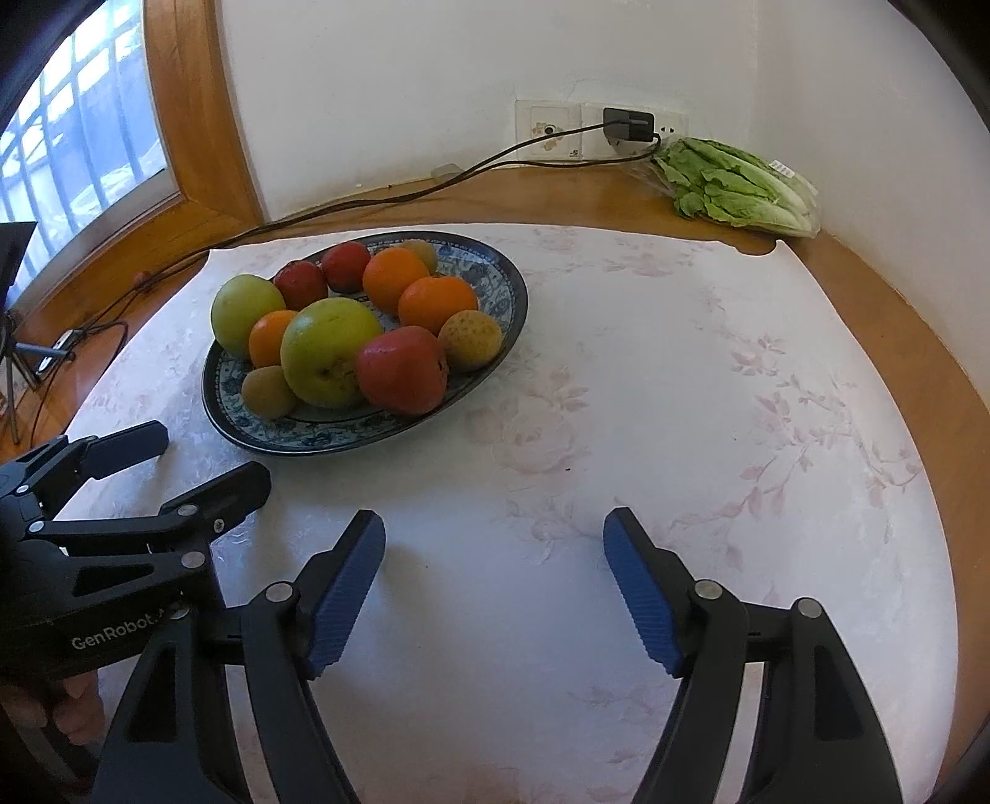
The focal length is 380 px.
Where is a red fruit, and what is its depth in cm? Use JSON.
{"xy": [400, 367], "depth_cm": 11.8}
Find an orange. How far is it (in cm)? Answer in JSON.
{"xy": [431, 300], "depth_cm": 15.4}
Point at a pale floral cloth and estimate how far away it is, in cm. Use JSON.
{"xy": [696, 386], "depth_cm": 15.9}
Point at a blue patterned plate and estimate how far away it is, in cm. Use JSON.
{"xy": [314, 431], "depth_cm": 14.5}
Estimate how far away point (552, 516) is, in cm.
12.7
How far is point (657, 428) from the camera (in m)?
0.147
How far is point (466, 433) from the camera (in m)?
0.151
